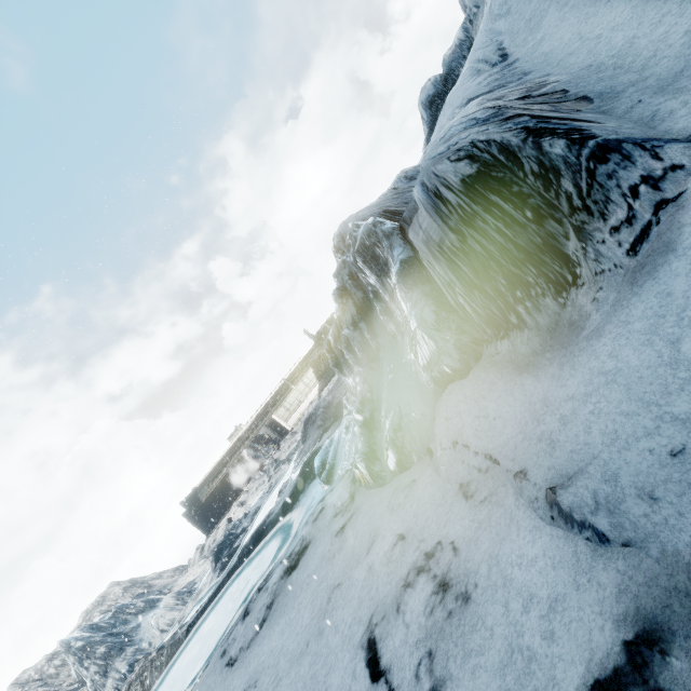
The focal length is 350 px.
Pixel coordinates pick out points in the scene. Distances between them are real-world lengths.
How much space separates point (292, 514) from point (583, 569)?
13712 mm

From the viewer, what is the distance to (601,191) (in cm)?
350

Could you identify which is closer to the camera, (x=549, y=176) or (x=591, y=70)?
(x=549, y=176)

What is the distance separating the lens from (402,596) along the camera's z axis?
4258mm

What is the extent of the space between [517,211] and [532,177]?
1.21 feet

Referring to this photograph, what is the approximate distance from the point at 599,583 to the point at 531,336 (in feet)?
9.89

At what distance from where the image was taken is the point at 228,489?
125 feet

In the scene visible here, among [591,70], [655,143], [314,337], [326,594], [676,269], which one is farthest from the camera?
[314,337]

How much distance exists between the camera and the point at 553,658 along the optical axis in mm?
2426

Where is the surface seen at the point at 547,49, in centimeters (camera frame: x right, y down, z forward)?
(352, -515, 600)

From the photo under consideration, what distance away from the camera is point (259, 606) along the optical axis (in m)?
8.82

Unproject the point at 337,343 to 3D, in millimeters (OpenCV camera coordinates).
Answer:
(-229, -46, 9766)

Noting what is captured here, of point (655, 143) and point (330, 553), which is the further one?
point (330, 553)

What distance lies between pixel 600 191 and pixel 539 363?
2.11 meters

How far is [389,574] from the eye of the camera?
4.95 meters

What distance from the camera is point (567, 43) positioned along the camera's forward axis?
218 inches

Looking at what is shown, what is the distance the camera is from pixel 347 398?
12.0 metres

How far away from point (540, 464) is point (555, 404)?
27.6 inches

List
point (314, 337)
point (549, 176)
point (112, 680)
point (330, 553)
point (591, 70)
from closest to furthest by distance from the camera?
point (549, 176)
point (591, 70)
point (330, 553)
point (112, 680)
point (314, 337)

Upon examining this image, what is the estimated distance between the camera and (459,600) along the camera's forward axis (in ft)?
11.4

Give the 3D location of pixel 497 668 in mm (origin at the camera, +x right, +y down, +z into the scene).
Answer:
(1184, 2524, 2697)

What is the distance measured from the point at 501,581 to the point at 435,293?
4.26 metres

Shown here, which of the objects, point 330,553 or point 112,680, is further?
point 112,680
